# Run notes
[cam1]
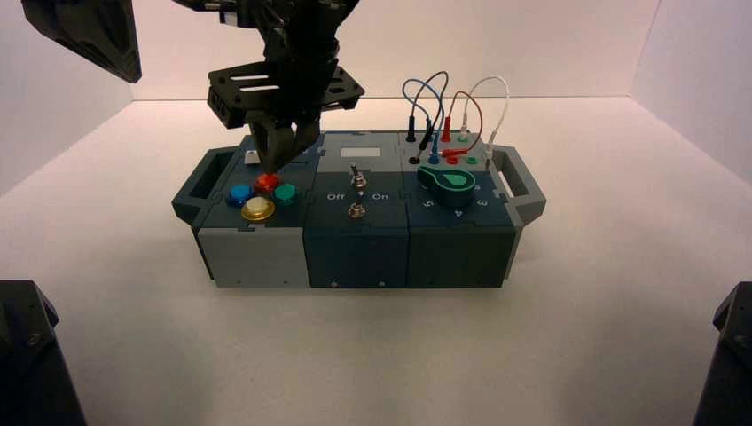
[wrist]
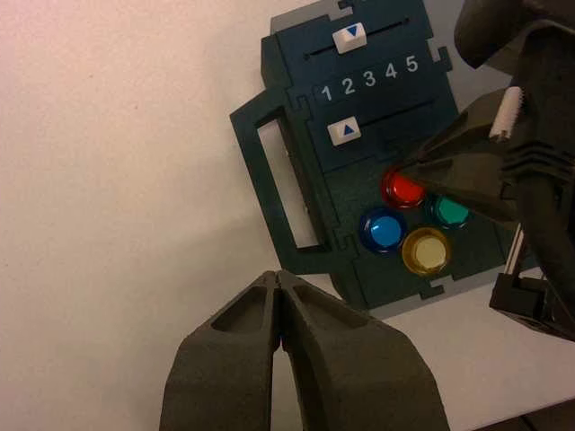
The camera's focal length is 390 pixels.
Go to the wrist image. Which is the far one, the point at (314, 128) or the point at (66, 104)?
the point at (66, 104)

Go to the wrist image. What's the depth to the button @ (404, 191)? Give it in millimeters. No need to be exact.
Maybe 263 mm.

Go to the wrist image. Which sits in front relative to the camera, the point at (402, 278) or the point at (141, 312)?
the point at (402, 278)

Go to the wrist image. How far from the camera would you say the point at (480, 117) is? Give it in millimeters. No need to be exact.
Roughly 189 mm from the viewpoint.

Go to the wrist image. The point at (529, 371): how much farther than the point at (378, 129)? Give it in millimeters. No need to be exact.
108 mm farther.

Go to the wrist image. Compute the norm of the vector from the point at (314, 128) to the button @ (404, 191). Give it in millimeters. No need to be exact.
My estimate is 73 mm.

